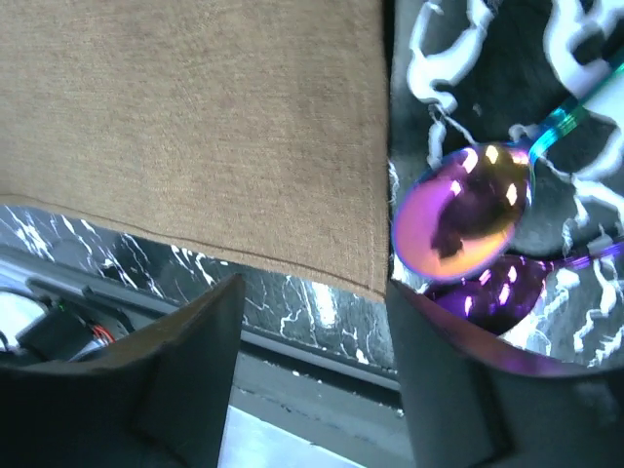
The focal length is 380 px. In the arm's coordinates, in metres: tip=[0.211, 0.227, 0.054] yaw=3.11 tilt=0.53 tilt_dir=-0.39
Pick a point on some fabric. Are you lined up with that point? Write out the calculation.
Fabric: at (215, 129)
Where the gripper would land: (357, 226)
Error right in the picture ≈ -0.075 m
Error up in the picture ≈ 0.034 m
Picture right, in the arm's axes = (cos(yaw), sin(yaw)) = (cos(3.11), sin(3.11)) = (-1.000, 0.032)
Picture up, in the arm's axes = (-sin(yaw), cos(yaw)) = (-0.032, -1.000)
Move = error right * picture right + error up * picture up = -0.075 * (-1.000, 0.032) + 0.034 * (-0.032, -1.000) = (0.074, -0.036) m
Target = tip + move = (0.211, 0.227) + (0.074, -0.036) = (0.285, 0.191) m
Length of the move = sqrt(0.074^2 + (-0.036)^2) = 0.082 m
Lined up (within 0.02 m)? 0.082 >= 0.02, so no
